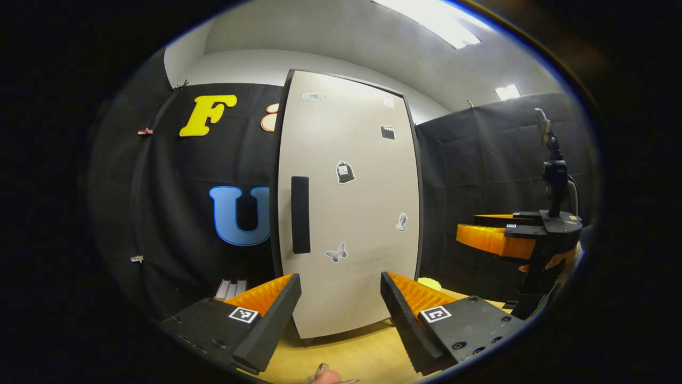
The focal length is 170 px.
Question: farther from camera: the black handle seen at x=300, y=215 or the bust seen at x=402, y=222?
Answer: The bust is further.

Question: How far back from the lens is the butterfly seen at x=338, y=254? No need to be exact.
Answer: Close to 0.34 m.

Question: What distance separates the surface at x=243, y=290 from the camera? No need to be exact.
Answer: It's 0.41 m away.

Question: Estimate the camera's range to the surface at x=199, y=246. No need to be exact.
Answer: About 0.57 m.

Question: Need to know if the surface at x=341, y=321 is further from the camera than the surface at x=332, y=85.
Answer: No

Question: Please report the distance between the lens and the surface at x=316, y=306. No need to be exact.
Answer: The camera is 0.32 m from the surface at x=316, y=306.

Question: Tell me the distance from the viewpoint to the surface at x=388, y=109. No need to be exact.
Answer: Roughly 0.42 m.

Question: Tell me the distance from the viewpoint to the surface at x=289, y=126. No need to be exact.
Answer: The depth is 0.34 m.

